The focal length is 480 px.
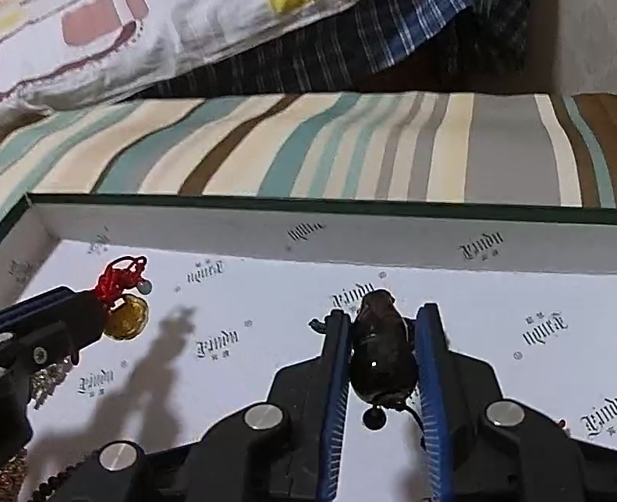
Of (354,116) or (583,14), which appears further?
(583,14)

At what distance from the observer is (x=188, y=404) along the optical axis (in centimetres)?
17.7

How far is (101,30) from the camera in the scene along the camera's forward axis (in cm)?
56.7

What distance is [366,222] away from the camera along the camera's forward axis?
191 mm

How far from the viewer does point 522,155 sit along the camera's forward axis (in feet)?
0.74

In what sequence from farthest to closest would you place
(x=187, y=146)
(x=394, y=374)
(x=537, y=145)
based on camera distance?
(x=187, y=146) → (x=537, y=145) → (x=394, y=374)

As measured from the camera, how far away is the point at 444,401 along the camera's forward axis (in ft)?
0.27

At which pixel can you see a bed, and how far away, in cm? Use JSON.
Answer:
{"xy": [123, 8], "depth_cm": 59.0}

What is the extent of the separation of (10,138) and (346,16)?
49.0 cm

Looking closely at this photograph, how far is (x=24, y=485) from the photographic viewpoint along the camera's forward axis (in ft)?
0.52

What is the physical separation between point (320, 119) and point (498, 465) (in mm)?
266

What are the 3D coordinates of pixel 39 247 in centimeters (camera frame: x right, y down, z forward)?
(-16.7, 0.2, 26.2)

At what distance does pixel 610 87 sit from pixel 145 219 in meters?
0.82

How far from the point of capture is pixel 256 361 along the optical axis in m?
0.18

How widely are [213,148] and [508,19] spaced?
72.9 centimetres

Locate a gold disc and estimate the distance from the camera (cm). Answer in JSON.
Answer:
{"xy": [127, 322], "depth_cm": 17.9}

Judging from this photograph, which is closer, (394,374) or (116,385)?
(394,374)

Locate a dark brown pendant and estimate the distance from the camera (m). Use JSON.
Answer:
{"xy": [381, 352], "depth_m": 0.112}

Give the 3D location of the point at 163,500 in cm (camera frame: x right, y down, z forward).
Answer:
(-2.5, 4.1, 6.9)

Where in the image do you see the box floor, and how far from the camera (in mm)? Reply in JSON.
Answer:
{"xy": [552, 297], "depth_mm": 172}

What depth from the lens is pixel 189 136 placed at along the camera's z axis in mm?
321
